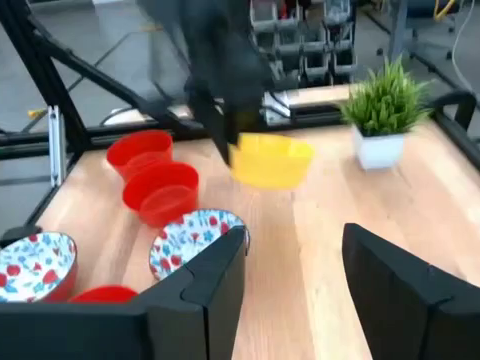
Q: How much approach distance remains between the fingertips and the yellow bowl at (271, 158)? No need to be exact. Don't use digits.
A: Two hundred sixty-nine millimetres.
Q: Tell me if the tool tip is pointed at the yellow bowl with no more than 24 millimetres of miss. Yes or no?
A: No.
